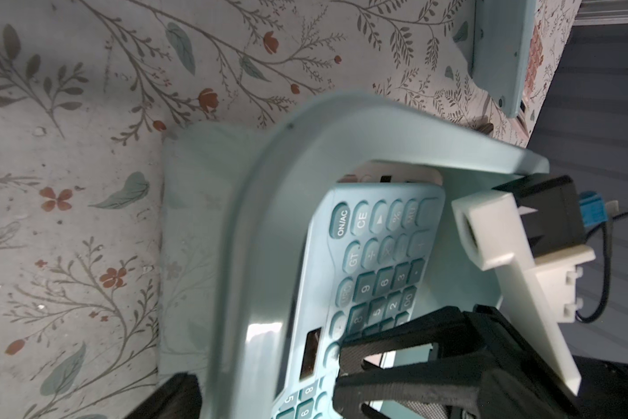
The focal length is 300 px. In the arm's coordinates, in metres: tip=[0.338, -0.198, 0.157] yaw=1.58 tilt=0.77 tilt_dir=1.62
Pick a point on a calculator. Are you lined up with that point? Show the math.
Calculator: at (372, 225)
Spot straight below the gripper: (177, 231)
Gap right in the image ~ 0.074 m
Gap up in the image ~ 0.011 m
Image right, in the arm's axes = (cos(yaw), sin(yaw)) = (cos(1.58), sin(1.58)) = (-0.009, 1.000)
Image up, in the arm's axes = (-sin(yaw), cos(yaw)) = (-1.000, -0.009)
Move = gap right * image right + gap up * image up = 0.074 * (-0.009, 1.000) + 0.011 * (-1.000, -0.009) = (-0.012, 0.074) m
Goal = tip + move = (0.338, -0.198) + (-0.012, 0.074) = (0.326, -0.124) m
Distance to move = sqrt((-0.012)**2 + 0.074**2) = 0.075 m
Lined up (within 0.02 m)? 0.075 >= 0.02, so no
